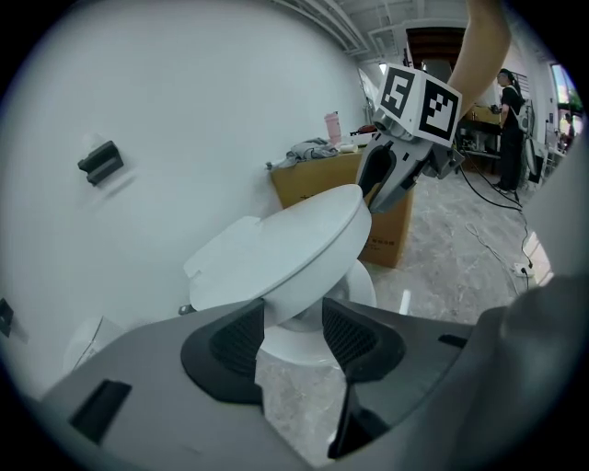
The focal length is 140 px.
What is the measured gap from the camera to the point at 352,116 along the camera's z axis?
188.2 cm

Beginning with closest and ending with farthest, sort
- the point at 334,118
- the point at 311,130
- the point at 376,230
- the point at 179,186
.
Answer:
the point at 179,186
the point at 376,230
the point at 334,118
the point at 311,130

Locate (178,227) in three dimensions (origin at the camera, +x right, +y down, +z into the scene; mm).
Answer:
(-568, -27, 572)

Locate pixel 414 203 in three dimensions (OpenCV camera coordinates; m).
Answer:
(1.254, -0.304, 1.152)

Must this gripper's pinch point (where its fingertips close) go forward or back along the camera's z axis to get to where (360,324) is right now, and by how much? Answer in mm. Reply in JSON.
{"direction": "back", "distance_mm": 54}

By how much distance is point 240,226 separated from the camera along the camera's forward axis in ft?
2.123

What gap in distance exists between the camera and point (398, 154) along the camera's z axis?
0.446 ft

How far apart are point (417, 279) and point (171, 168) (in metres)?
1.427

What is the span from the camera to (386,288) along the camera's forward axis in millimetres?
667

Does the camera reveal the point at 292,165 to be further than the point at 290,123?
No

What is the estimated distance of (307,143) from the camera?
677mm

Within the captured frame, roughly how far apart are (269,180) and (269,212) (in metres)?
0.229

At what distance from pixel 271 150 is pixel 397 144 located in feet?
3.062

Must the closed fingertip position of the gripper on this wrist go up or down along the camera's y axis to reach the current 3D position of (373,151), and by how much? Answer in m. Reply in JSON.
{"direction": "up", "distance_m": 0.182}

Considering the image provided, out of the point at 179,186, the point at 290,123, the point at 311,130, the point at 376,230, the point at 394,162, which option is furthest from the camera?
the point at 311,130

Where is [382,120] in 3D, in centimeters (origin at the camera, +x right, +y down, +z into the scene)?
(11.0, -13.9, 12.5)

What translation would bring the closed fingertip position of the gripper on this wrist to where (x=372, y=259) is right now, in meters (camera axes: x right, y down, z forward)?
(0.504, 0.121, 0.711)

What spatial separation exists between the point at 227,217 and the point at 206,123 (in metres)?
0.541

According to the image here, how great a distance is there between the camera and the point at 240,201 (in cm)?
80.5

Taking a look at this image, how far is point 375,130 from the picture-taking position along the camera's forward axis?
0.652 meters

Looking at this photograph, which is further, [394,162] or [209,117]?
[209,117]

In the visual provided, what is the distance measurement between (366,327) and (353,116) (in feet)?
9.840

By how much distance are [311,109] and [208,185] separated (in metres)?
1.260

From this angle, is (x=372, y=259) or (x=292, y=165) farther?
(x=372, y=259)

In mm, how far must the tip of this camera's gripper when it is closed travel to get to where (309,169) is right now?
714

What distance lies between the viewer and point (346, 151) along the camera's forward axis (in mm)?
676

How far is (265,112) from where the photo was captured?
785mm
